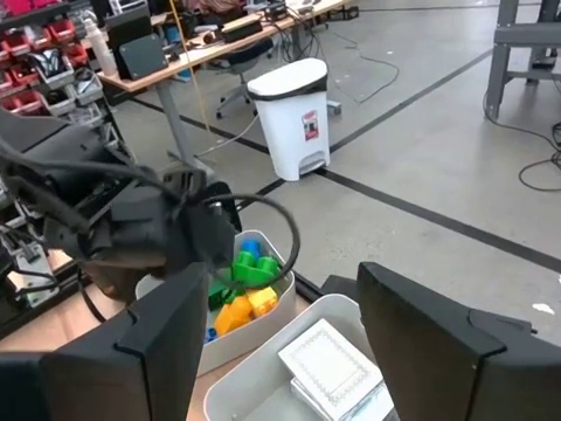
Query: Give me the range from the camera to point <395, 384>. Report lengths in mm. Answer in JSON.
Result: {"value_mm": 86}
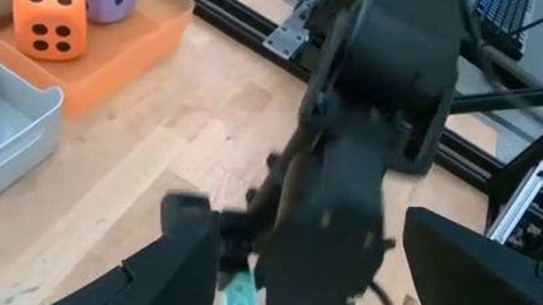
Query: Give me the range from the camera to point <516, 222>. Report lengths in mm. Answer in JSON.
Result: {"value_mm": 622}
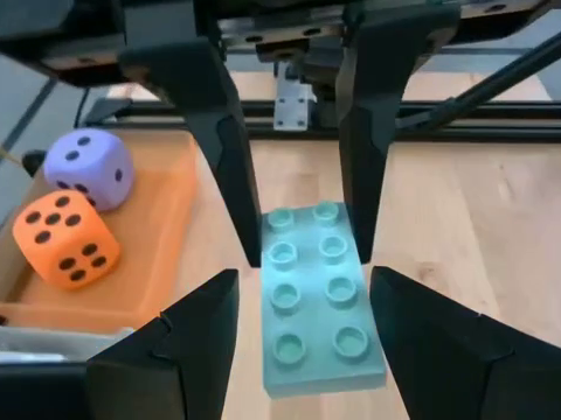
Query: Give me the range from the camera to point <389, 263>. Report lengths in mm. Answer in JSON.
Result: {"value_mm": 441}
